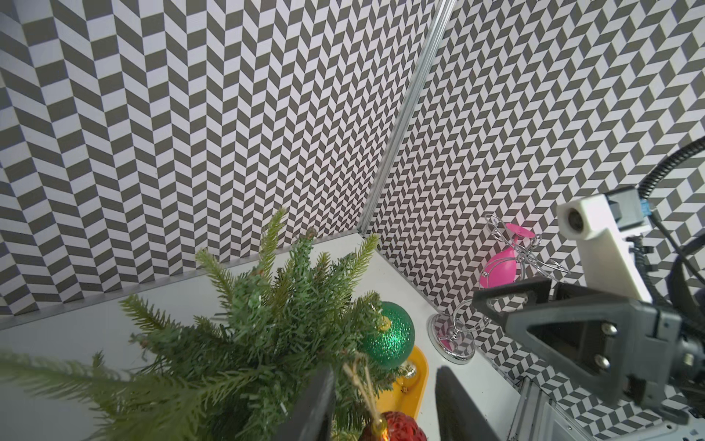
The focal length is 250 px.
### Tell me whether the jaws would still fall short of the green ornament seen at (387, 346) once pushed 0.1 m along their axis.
no

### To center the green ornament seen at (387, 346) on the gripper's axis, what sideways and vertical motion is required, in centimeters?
Go 1.5 cm to the right and 8.8 cm down.

